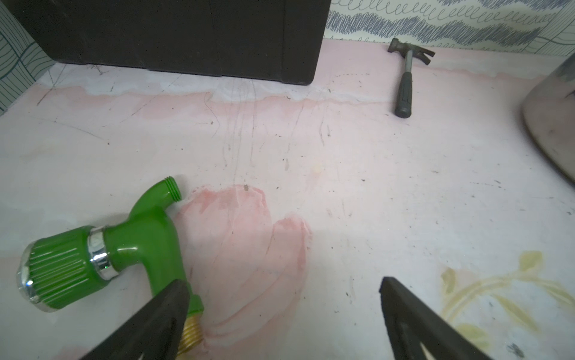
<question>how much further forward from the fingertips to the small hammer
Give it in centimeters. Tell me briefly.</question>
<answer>Approximately 29.1 centimetres.</answer>
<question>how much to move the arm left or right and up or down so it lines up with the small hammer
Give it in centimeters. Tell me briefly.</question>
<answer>About 19.4 centimetres to the right and 10.7 centimetres up.</answer>
